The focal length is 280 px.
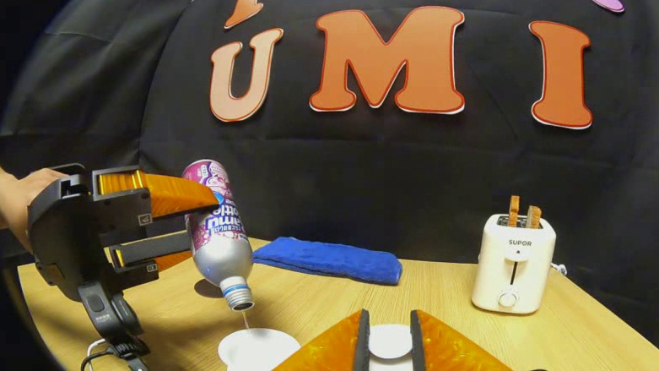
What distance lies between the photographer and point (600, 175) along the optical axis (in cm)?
36.5

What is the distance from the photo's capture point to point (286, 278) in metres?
0.583

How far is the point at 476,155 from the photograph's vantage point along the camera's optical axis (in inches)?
21.11

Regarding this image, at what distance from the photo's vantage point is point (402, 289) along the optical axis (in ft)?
1.684

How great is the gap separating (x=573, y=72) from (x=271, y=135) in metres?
0.816

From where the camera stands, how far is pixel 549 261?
29.0 cm

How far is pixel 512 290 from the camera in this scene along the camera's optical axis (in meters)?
0.321

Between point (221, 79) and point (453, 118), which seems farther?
point (221, 79)

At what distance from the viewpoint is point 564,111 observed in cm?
39.3

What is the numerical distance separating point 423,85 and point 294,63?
1.274ft

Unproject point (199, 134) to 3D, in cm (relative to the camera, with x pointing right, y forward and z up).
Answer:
(-51.0, 94.7, 21.9)

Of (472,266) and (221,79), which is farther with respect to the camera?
(221,79)

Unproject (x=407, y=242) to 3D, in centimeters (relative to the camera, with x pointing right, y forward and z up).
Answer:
(19.7, 66.5, -16.7)

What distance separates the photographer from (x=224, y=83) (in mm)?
863

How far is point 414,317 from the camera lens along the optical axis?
126mm

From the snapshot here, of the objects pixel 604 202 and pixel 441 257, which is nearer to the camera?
pixel 604 202

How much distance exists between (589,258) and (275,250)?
0.820 meters

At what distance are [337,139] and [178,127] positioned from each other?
0.750 meters

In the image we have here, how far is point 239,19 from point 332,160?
0.772m

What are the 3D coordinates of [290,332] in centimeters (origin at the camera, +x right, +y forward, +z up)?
(-7.2, 35.9, -25.1)

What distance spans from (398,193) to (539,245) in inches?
14.96
